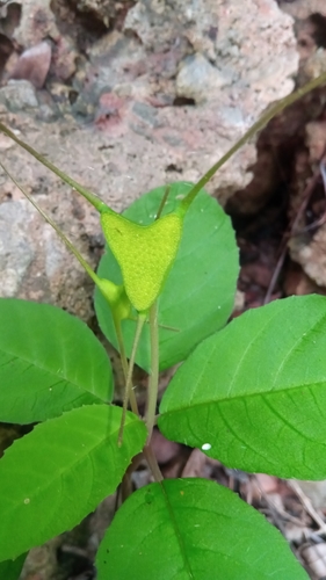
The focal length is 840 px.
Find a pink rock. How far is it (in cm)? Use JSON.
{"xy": [34, 64], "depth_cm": 34.2}
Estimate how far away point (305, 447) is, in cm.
26.3
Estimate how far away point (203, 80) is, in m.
0.35
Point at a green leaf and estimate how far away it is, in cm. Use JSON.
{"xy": [186, 278], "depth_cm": 31.1}
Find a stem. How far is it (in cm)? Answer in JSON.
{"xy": [136, 411], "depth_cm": 29.2}
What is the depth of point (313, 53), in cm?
36.3
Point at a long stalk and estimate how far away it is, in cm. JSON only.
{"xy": [153, 371], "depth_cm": 27.7}
